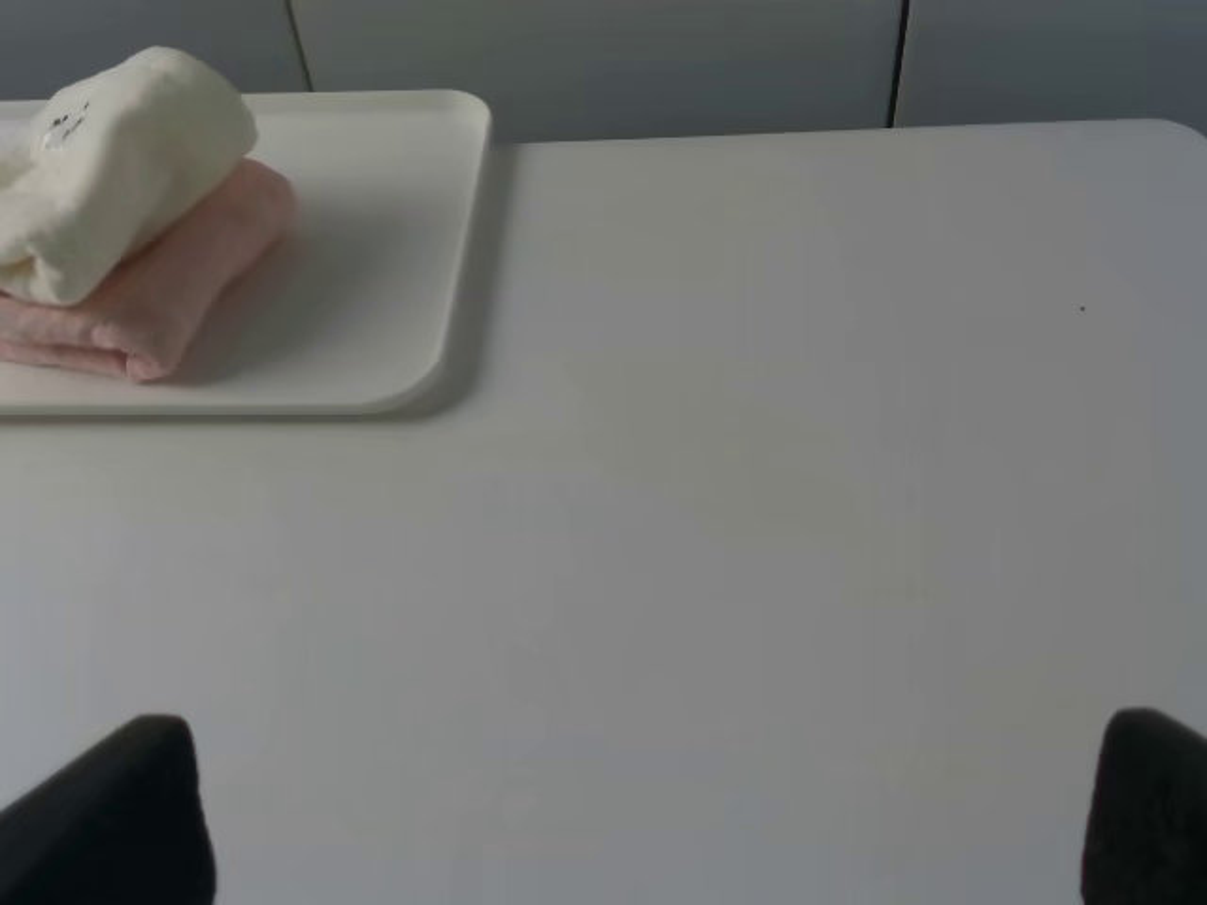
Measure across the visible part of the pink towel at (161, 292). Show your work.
True size ≈ 13.7 cm
Endpoints: (33, 364), (287, 223)
Size in pixels = √((287 - 33)² + (364 - 223)²) = 291 px
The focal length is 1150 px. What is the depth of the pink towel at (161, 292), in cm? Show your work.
Distance = focal length · true size / size in pixels = 1150 · 13.7 / 291 = 54.1 cm
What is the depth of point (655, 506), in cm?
46.7
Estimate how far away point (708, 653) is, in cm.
42.3
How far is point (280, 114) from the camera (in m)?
0.670
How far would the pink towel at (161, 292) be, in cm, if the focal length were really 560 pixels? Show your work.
Distance = focal length · true size / size in pixels = 560 · 13.7 / 291 = 26.4 cm
